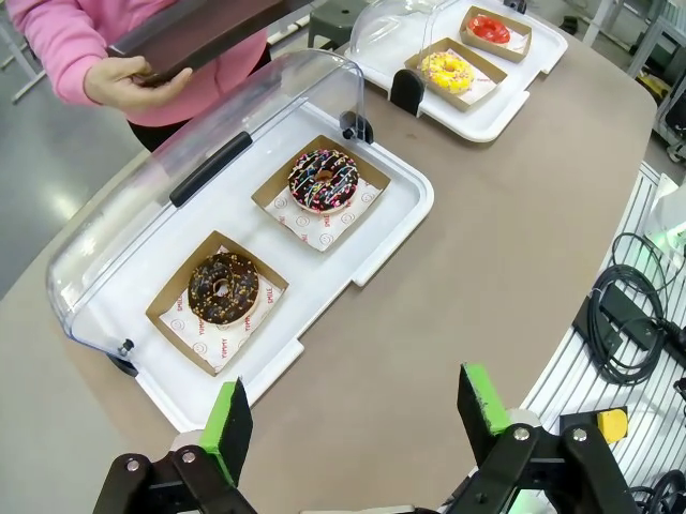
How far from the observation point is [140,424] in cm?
42.9

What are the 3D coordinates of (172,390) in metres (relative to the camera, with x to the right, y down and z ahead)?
(-0.211, 0.158, 0.430)

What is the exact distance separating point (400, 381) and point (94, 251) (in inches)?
14.52

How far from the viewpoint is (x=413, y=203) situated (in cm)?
51.9

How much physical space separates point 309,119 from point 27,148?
224.2 centimetres

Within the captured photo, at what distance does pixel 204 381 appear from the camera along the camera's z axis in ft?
1.442

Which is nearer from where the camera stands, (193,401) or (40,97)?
(193,401)

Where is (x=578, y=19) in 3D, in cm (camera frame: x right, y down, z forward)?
(159.1, -164.4, 189.9)

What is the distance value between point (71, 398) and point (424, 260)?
1.379 metres

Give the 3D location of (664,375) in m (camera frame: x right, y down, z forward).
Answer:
(0.645, 0.227, 0.562)

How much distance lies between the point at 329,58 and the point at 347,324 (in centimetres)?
31.9

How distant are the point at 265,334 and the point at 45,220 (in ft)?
5.801

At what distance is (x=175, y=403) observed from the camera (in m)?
0.422

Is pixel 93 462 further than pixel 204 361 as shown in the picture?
Yes

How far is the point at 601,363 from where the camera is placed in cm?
57.1

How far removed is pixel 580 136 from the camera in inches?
23.15

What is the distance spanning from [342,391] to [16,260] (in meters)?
1.914

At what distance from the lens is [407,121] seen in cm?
59.3

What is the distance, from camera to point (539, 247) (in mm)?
509

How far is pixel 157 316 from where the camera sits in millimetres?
460

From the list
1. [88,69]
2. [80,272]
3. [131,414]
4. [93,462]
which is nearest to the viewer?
[80,272]

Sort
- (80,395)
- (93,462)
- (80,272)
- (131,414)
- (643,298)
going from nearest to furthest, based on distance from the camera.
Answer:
1. (80,272)
2. (131,414)
3. (643,298)
4. (93,462)
5. (80,395)

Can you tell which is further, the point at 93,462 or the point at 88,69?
the point at 93,462
